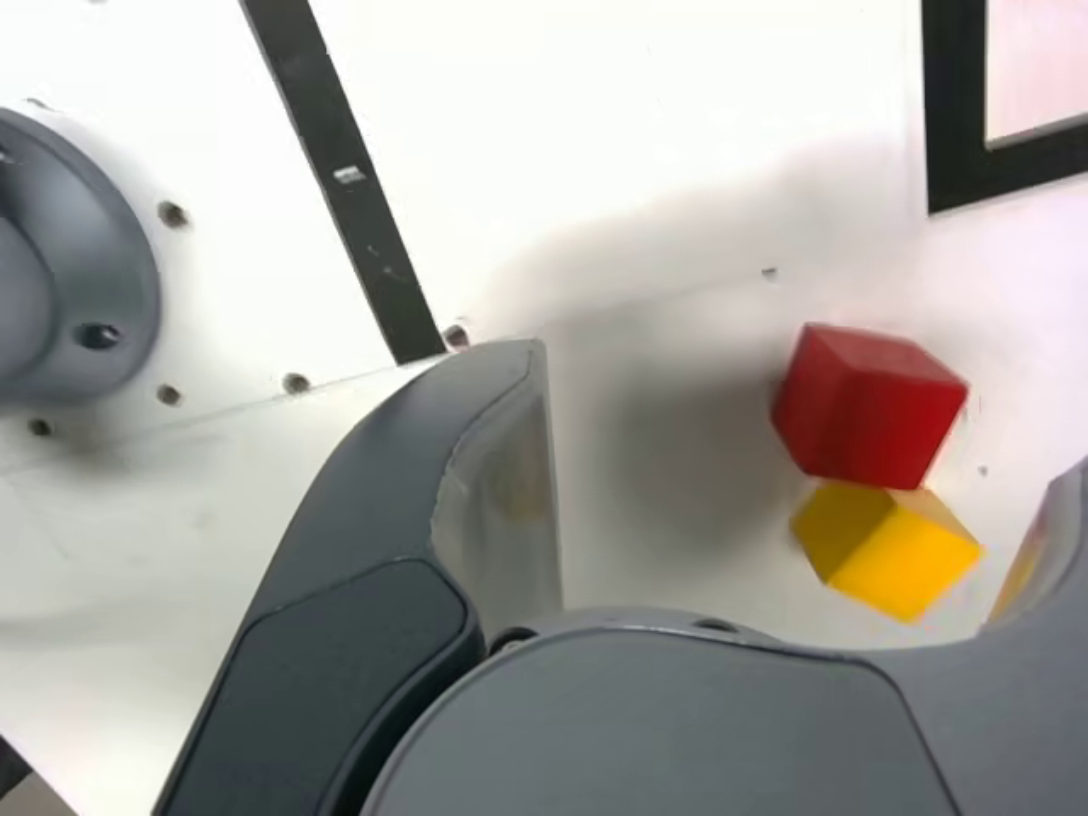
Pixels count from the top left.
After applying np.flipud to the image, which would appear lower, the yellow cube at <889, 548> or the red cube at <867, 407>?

The red cube

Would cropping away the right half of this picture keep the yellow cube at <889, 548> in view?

No

